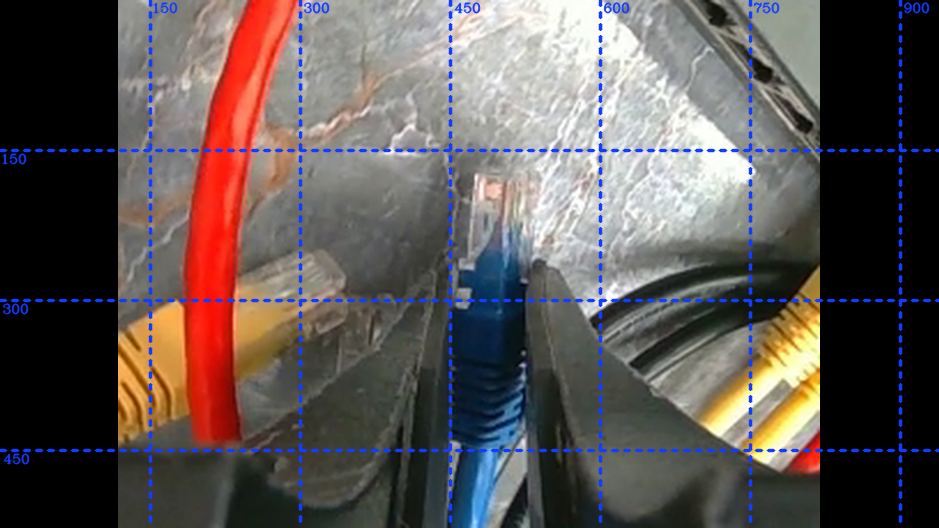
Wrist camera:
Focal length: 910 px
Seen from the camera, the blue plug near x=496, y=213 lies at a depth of 14.1 centimetres.
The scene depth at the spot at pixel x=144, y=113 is 12.5 centimetres.
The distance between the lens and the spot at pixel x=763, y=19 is 12.0 centimetres.
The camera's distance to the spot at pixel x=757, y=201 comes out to 17.5 centimetres.
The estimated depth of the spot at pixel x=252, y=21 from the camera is 10.5 centimetres.
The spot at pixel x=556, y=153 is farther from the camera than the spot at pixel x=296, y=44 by 2.5 centimetres.
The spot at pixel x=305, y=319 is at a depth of 13.7 centimetres.
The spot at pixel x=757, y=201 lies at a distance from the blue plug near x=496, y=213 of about 6.3 centimetres.
